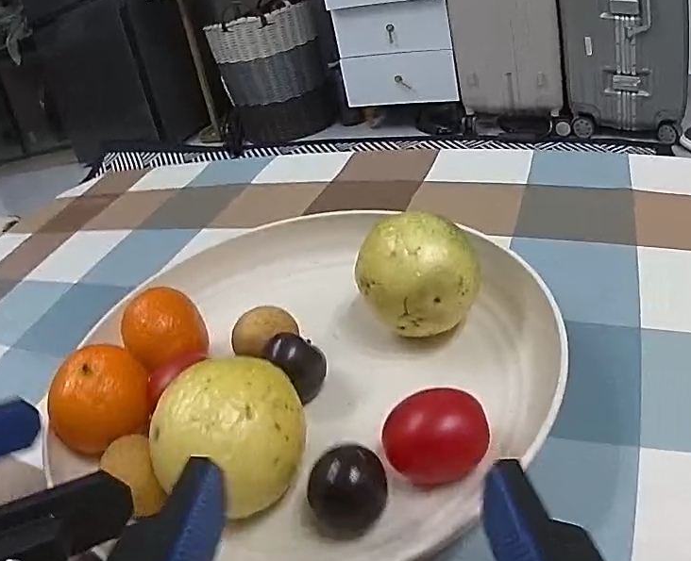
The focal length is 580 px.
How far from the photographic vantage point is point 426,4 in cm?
153.6

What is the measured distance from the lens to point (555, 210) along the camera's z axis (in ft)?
1.040

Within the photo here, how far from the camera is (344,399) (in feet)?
0.725

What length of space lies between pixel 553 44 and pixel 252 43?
0.931m

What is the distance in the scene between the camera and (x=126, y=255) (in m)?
0.382

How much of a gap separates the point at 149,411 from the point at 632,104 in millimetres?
1592

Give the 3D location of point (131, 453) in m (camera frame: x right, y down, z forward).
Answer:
(-0.071, 0.056, 0.177)

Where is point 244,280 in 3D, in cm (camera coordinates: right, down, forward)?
(-5.2, 0.0, 29.7)

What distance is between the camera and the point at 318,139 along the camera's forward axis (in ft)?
6.198

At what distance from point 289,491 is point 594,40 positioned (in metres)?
1.552

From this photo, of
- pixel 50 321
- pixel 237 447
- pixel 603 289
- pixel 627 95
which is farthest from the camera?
pixel 627 95

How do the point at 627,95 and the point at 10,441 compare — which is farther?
the point at 627,95

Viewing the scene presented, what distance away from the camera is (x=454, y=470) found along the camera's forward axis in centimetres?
16.9

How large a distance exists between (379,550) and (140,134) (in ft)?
7.187

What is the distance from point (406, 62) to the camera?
167.8 cm

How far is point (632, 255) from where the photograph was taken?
26.6 cm

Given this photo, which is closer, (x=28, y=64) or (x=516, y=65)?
(x=516, y=65)
